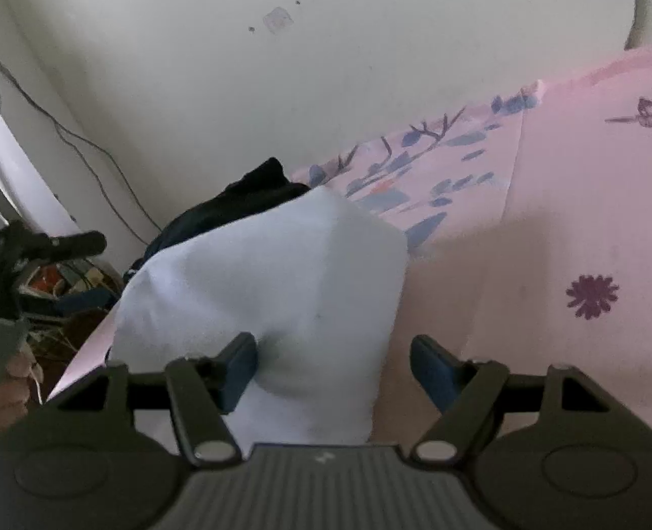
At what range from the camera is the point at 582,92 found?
0.257 metres

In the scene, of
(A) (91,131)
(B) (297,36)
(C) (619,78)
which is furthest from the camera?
(A) (91,131)

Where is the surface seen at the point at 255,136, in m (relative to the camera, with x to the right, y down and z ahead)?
(-0.104, -0.190, 0.528)

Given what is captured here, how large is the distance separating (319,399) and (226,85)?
0.493m

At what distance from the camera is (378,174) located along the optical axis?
1.302ft

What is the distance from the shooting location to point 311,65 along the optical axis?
1.343ft

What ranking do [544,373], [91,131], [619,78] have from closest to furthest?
[544,373] < [619,78] < [91,131]

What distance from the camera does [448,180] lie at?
0.937 ft

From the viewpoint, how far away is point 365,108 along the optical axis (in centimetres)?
42.0

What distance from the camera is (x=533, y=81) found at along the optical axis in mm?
301

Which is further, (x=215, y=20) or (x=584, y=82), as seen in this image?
(x=215, y=20)

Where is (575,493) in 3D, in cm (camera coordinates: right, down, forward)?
(3.8, 3.5, 3.9)

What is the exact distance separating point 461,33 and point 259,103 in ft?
0.951

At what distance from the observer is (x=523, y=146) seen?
255 millimetres

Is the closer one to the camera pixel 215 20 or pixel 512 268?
pixel 512 268

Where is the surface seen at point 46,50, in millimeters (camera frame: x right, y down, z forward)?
(-674, -510, 598)

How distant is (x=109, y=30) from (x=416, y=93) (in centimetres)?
55.6

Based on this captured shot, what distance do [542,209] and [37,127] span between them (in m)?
0.958

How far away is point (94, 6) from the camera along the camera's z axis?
46.1 centimetres

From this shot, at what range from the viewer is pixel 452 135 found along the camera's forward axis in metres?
0.366

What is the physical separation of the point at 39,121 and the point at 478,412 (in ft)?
3.199

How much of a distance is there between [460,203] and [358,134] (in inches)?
9.69

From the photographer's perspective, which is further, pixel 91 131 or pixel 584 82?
pixel 91 131
